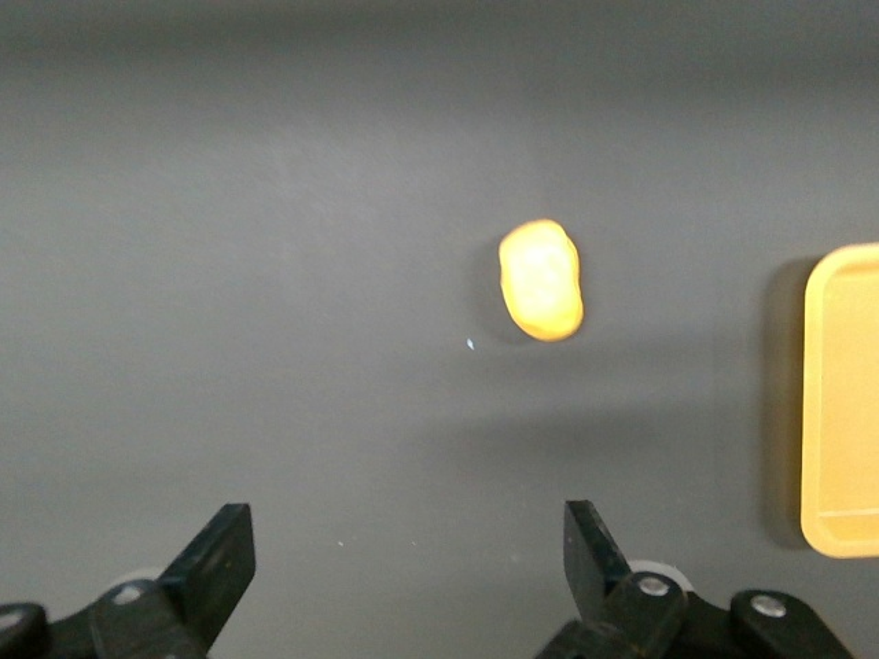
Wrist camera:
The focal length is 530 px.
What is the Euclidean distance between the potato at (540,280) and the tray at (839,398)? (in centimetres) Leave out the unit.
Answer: 28.6
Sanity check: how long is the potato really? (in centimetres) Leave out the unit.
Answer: 9.4
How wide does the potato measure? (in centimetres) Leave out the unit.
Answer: 6.1
